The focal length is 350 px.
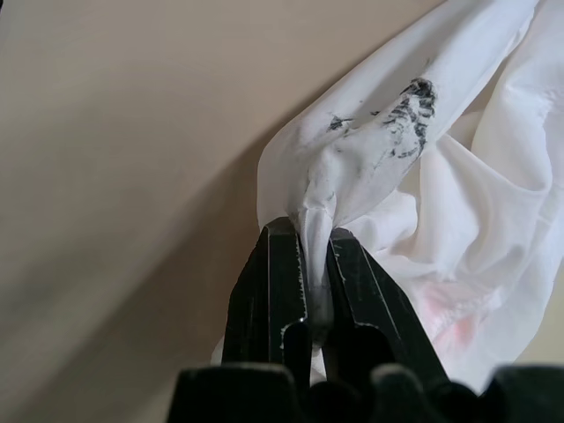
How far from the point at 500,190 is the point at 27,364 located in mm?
205

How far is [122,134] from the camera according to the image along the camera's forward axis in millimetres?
110

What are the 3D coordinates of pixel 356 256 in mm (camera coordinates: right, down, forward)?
(16, 9, 72)

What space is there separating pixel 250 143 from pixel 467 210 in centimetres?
10.6

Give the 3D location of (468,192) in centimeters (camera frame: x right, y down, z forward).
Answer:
(8.9, -0.8, 16.2)

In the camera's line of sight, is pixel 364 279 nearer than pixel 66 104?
Yes

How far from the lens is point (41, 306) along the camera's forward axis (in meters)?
0.107

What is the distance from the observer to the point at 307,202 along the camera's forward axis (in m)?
0.080

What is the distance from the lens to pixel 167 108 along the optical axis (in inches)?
4.54

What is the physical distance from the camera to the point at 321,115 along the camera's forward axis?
107 millimetres

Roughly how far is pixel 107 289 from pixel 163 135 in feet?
0.180

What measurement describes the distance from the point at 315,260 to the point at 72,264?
8.2 centimetres

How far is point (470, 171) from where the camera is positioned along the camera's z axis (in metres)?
0.162

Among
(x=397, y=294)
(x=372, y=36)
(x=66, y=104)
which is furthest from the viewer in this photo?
(x=372, y=36)

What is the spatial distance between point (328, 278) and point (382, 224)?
0.187 feet

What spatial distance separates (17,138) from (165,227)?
0.162 feet

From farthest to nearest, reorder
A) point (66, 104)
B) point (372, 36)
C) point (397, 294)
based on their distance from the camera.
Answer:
point (372, 36) > point (66, 104) > point (397, 294)

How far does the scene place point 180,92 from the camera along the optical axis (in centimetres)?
11.6

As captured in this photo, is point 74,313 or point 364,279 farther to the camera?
point 74,313

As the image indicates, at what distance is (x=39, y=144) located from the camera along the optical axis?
0.329 ft

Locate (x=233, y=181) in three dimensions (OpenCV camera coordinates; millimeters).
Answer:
(-17, -11, 130)

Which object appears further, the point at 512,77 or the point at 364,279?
the point at 512,77

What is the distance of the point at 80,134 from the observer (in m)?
0.105
